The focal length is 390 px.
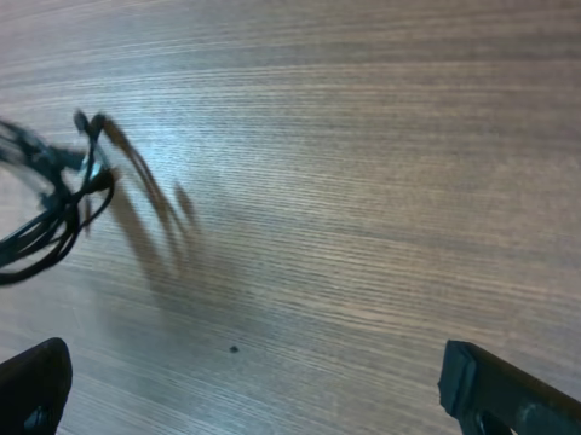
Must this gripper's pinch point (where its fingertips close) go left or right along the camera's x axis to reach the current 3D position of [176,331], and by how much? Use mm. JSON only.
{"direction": "left", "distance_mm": 70}

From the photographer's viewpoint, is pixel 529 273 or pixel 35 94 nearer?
pixel 529 273

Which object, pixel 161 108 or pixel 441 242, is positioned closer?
pixel 441 242

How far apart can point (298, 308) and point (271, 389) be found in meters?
0.05

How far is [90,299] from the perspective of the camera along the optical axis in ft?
0.94

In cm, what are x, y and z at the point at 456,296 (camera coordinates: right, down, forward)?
(8.5, 4.1, 20.7)

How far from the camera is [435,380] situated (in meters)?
0.21

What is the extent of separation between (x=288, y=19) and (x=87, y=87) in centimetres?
17.3

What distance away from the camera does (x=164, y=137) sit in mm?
276

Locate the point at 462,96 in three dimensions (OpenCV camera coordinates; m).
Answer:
(0.091, -0.064, 0.213)

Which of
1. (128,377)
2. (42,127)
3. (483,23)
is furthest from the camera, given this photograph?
(42,127)

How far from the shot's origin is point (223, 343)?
0.25m

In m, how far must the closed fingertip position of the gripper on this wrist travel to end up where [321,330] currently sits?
0.14

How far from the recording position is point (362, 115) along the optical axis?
0.23 metres

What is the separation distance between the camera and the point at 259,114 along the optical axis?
252 mm

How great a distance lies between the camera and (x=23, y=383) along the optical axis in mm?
73

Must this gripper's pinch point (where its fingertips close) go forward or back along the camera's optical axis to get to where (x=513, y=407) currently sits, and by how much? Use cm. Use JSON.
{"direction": "back", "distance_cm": 1.9}

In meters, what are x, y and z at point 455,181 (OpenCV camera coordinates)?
(0.086, -0.019, 0.211)

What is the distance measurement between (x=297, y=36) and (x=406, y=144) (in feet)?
0.32

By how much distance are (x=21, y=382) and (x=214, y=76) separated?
0.761ft

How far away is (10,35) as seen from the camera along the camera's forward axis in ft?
1.13

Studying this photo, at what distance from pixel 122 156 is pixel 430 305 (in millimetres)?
232

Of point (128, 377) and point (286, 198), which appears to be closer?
point (286, 198)

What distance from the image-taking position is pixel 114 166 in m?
0.29

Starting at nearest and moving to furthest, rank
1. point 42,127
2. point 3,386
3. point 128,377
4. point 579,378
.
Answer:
point 3,386 < point 579,378 < point 128,377 < point 42,127

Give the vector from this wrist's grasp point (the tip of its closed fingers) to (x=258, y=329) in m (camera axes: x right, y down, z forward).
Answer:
(-0.013, 0.034, 0.147)

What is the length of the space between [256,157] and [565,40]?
171mm
